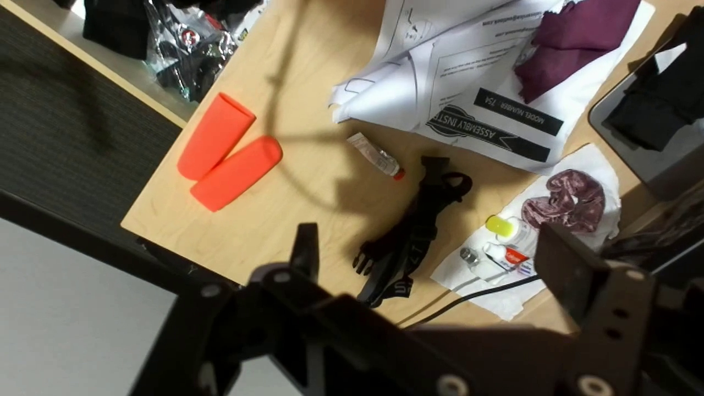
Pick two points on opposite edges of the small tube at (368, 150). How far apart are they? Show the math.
True span ≈ 8.4 cm
Edge pixels: (350, 136), (403, 176)
Span in pixels = √((403 - 350)² + (176 - 136)²) = 66 px
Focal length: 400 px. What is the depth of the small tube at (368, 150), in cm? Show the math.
Depth = focal length × true span / span in pixels = 400 × 8.4 / 66 = 50.9 cm
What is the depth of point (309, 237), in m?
0.141
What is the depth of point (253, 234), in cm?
53.0
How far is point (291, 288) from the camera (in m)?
0.110
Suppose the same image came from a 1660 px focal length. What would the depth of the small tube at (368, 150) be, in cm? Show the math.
Depth = focal length × true span / span in pixels = 1660 × 8.4 / 66 = 211.3 cm
